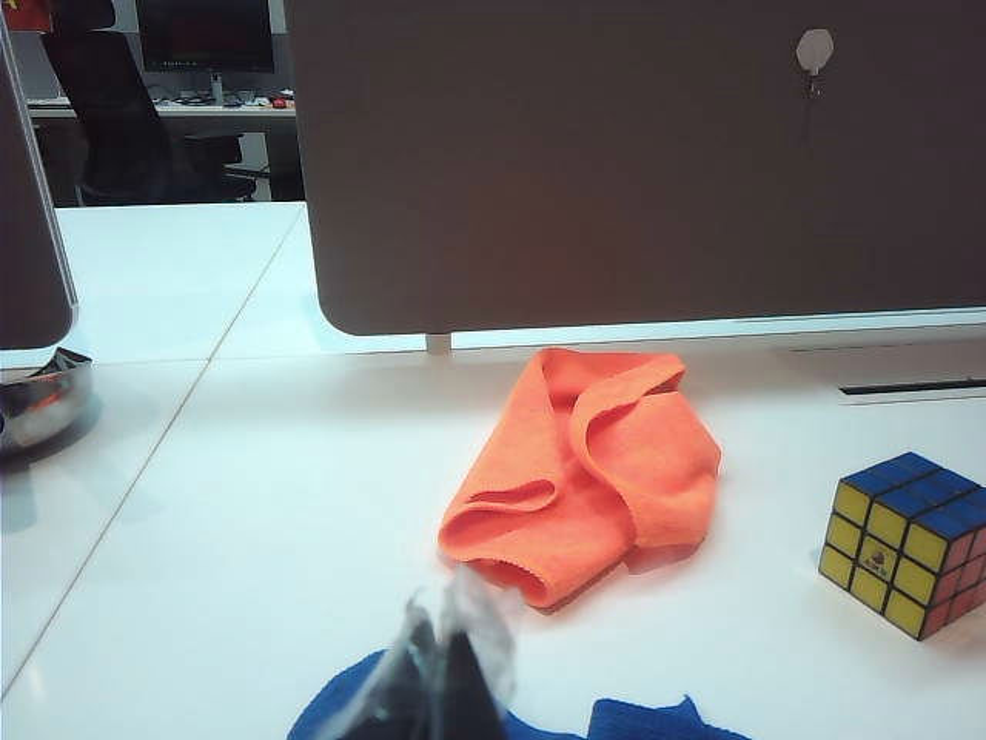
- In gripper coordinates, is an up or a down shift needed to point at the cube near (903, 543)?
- Down
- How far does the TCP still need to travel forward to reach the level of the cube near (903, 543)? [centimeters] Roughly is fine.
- 18cm
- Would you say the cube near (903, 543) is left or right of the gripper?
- Right
